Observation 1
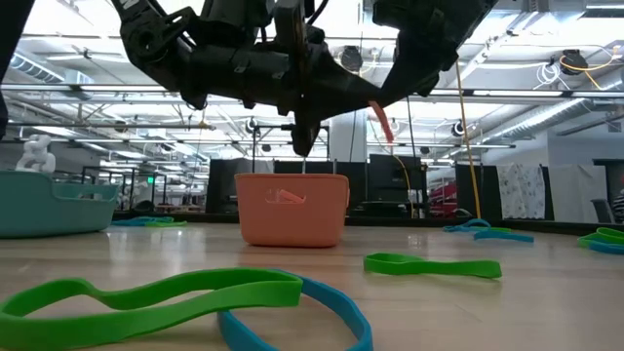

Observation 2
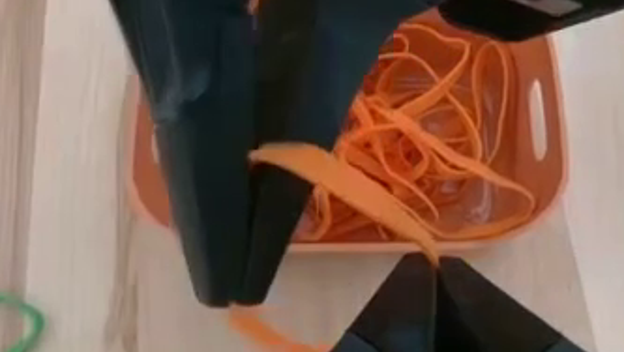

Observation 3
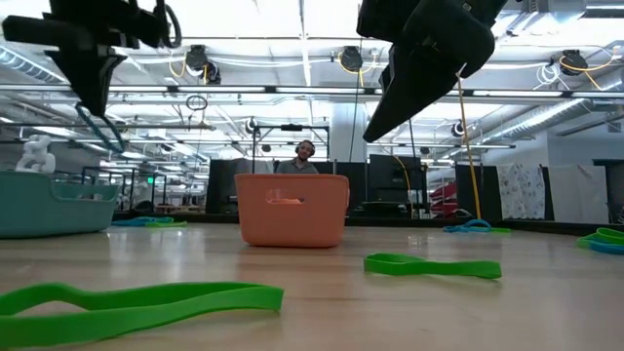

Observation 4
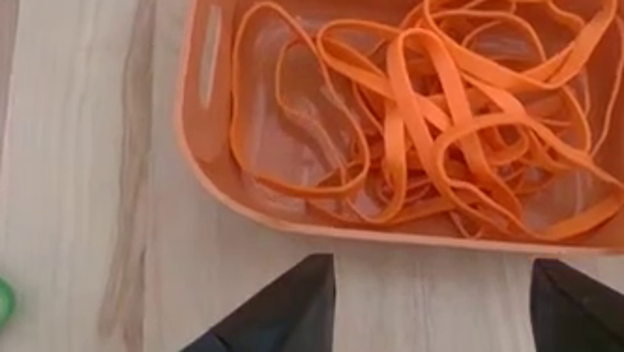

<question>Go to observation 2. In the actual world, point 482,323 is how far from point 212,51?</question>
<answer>It's about 6.2 cm.</answer>
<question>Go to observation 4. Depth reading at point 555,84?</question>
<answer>Its depth is about 19.0 cm.</answer>
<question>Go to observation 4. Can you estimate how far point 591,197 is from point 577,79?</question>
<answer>About 4.3 cm.</answer>
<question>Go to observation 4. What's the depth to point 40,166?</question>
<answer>I'd say 21.3 cm.</answer>
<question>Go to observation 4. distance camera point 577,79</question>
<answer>Looks like 20.6 cm.</answer>
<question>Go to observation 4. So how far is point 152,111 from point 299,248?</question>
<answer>Best guess: 7.1 cm.</answer>
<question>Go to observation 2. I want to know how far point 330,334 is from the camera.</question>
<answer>It's roughly 25.1 cm from the lens.</answer>
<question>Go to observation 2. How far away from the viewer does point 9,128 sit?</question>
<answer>It's about 29.7 cm away.</answer>
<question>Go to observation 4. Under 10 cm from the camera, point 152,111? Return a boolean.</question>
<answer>false</answer>
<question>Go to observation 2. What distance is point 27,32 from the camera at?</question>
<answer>I'd say 31.4 cm.</answer>
